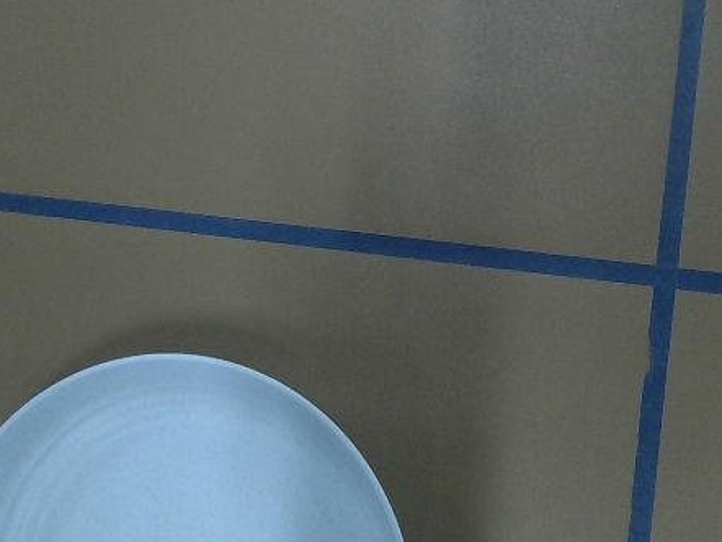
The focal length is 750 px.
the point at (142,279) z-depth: 395 mm
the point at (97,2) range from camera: 411 mm
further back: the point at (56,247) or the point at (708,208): the point at (56,247)
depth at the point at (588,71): 364 mm
